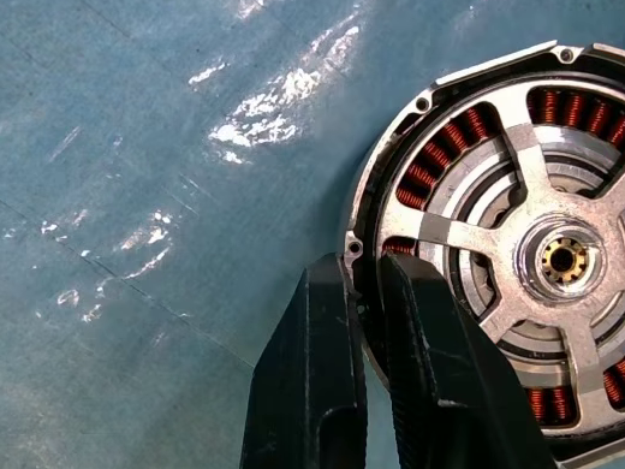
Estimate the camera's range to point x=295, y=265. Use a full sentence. From where the picture was taken, point x=295, y=265 is about 4.7 inches away.
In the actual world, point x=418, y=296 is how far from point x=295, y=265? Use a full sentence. A straight line from point x=418, y=296 to point x=295, y=265 would be 1.9 inches long.
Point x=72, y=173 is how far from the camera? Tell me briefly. In camera coordinates, point x=72, y=173 has a depth of 4.2 inches.
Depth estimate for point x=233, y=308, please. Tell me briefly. The image puts point x=233, y=308 at a depth of 4.6 inches.
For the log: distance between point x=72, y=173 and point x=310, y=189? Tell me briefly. The distance separating point x=72, y=173 and point x=310, y=189 is roughly 2.2 inches.
